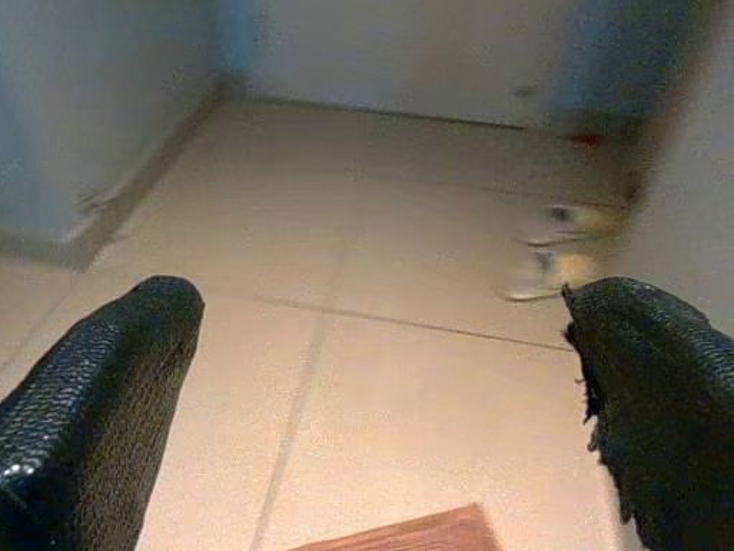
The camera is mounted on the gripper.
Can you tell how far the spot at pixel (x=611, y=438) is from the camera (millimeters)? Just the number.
93
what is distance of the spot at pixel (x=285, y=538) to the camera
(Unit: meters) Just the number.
0.807
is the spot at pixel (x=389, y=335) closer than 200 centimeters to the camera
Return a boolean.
True
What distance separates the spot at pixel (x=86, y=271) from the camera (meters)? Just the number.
1.138
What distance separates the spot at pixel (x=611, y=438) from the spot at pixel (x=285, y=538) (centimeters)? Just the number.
80.2
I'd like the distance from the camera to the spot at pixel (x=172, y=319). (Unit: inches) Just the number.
3.3
